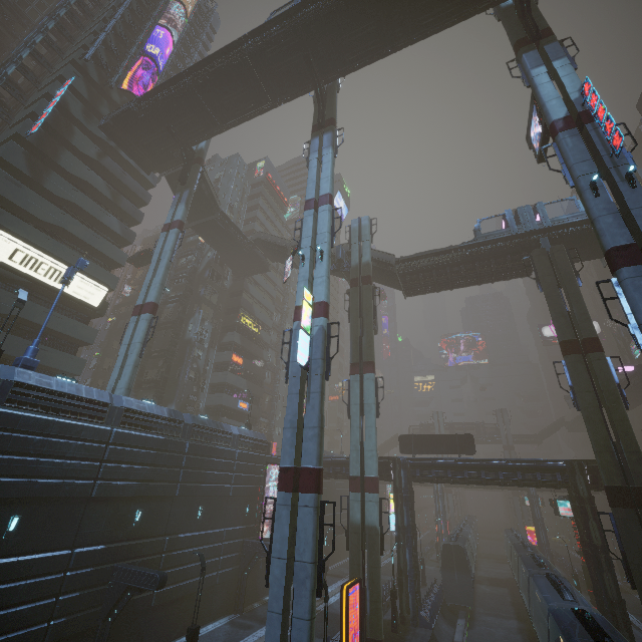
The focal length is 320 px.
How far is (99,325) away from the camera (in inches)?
1996

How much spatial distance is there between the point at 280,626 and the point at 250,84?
3739 cm

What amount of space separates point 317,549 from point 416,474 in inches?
714

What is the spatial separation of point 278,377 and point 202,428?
3074cm

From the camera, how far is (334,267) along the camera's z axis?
1391 inches

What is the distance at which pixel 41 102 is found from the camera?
95.2 feet

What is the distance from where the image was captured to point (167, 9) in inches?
1816

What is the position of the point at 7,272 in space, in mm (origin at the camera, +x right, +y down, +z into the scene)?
(-24384, -3784, 24969)

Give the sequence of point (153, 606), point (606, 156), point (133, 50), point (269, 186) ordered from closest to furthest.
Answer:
point (606, 156) < point (153, 606) < point (133, 50) < point (269, 186)

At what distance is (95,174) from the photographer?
3272 cm

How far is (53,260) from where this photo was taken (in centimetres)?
2731

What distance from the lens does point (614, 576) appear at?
71.5 feet

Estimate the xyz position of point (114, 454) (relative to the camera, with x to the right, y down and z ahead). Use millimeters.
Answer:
(-12232, 7946, 19047)

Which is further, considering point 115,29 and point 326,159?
point 115,29

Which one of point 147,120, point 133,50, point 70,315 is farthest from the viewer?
point 133,50

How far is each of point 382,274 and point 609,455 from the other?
76.6 feet

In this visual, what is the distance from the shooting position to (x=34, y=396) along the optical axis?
16516mm

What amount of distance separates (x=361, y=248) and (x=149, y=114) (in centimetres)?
2497

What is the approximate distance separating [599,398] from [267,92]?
35.6m

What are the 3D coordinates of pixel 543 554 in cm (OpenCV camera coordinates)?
(3117, 3272, 4503)

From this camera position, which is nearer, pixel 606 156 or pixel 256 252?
pixel 606 156

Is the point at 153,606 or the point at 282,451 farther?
the point at 153,606

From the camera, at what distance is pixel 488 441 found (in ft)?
246
